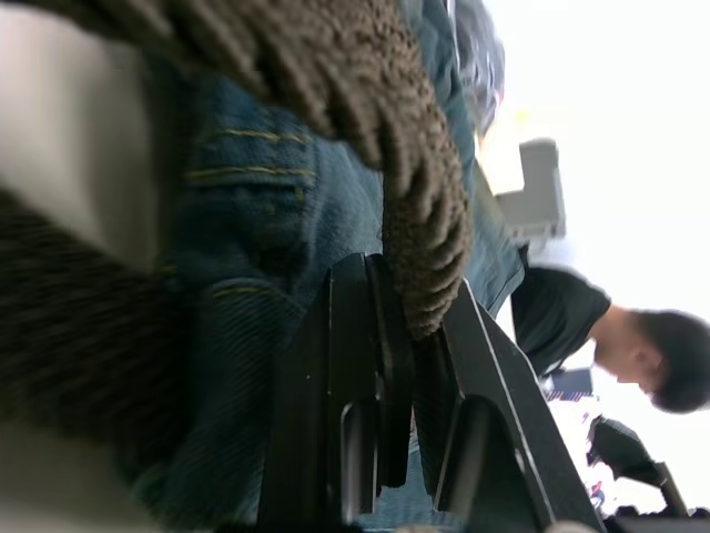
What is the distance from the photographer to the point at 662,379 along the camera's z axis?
0.894 metres

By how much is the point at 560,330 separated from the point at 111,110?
100.3cm

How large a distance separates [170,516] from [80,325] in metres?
0.037

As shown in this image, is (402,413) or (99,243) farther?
(99,243)

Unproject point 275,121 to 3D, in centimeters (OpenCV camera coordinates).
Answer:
(-1.7, -3.3, 10.0)

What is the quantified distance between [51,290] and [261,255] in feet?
0.129

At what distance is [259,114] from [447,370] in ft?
0.231

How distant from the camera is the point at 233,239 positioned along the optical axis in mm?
94

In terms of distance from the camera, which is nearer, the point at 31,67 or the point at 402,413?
the point at 402,413

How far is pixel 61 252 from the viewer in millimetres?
80

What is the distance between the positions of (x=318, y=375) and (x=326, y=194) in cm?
6.0

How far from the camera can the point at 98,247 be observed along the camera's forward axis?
3.42 inches

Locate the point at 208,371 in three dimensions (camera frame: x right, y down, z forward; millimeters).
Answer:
(-26, 20, 81)

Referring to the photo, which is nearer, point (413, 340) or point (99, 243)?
point (413, 340)

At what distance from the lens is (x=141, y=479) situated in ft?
0.257

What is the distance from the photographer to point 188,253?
92mm

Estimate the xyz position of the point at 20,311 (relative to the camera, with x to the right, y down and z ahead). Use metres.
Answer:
(-0.055, 0.008, 0.071)

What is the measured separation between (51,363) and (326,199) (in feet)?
0.219

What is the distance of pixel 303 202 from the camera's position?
99mm

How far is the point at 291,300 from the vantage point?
9.5 cm

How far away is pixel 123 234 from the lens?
9.3cm
